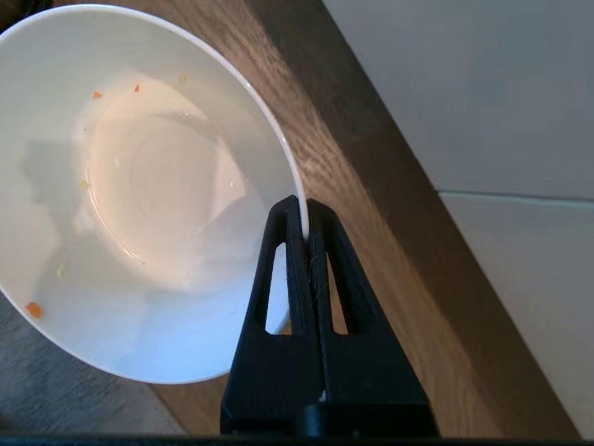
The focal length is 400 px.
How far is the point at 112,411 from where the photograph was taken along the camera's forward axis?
55.7 cm

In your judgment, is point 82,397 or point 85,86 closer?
point 85,86

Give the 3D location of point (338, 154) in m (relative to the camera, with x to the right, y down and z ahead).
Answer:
(0.060, -0.102, 0.599)

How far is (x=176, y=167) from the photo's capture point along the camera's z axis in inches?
6.52

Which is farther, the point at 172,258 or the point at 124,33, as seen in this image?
the point at 172,258

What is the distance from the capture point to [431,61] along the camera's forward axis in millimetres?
344

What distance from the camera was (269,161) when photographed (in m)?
0.15

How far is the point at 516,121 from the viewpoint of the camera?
0.30 m

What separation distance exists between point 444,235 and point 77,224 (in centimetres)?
57.5

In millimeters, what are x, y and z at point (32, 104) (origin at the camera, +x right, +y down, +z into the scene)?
(-97, -43, 138)

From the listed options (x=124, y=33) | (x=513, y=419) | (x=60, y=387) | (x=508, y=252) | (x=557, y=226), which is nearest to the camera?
(x=124, y=33)

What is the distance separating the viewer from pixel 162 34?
114 millimetres

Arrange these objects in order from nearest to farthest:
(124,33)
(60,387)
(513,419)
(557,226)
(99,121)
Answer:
(124,33)
(99,121)
(557,226)
(60,387)
(513,419)

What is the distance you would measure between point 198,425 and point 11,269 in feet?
1.72

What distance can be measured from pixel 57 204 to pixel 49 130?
0.101 ft

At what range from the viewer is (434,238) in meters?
0.64

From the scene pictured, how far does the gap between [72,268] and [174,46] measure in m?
0.10

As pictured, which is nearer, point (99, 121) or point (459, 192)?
point (99, 121)

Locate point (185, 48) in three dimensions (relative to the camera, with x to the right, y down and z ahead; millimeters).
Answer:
(-34, -52, 118)

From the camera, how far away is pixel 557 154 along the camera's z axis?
0.957 feet

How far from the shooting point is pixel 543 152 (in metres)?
0.30

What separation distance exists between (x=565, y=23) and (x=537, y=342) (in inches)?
15.66

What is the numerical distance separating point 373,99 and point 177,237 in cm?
49.2
